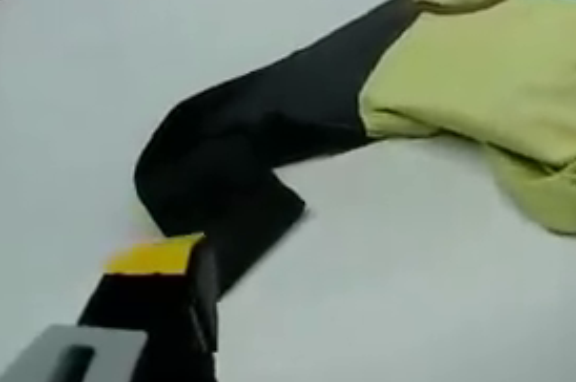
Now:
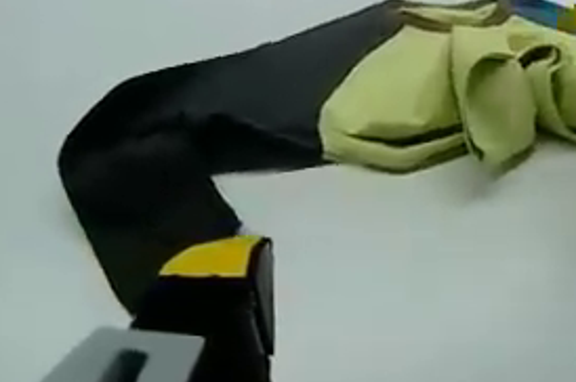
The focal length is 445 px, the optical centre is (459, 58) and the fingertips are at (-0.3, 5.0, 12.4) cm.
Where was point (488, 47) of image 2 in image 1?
[500, 21]
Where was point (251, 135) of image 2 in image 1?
[302, 128]
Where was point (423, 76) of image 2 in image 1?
[446, 54]
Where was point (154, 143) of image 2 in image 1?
[217, 148]
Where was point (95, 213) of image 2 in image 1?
[172, 213]
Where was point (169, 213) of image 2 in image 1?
[241, 203]
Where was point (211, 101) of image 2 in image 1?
[260, 106]
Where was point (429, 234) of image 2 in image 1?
[474, 193]
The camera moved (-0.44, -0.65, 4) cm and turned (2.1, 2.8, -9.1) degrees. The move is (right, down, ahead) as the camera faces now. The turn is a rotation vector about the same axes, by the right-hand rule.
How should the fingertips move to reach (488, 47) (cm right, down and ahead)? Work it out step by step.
Match in image 1: (500, 21)
Lens distortion: small
Without the rotation = (500, 21) rotated by (-2.1, -2.8, 9.1) degrees = (482, 43)
Shift in x = 482 - 488 = -6 px, too small to triangulate
Estimated depth: about 30.3 cm
Right of the camera = (x - centre x) * depth / focal length = (488 - 459) * 30.3 / 445 = 2.0 cm
Down from the camera = (y - centre y) * depth / focal length = (47 - 58) * 30.3 / 445 = -0.7 cm
Offset = (right, down, depth) - fingertips = (2.0, -0.7, 30.3) - (-0.3, 5.0, 12.4) = (2.3, -5.7, 17.9) cm
Between the fingers? no
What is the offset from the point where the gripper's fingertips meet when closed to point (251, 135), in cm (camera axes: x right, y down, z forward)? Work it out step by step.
Match in image 1: (302, 128)
Lens distortion: too large to triangulate
Estimated depth: about 25.5 cm
Right of the camera: about -13.1 cm
Down from the camera: about 4.9 cm
Offset = (right, down, depth) - fingertips = (-13.1, 4.9, 25.5) - (-0.3, 5.0, 12.4) = (-12.8, -0.1, 13.1) cm
Between the fingers? no
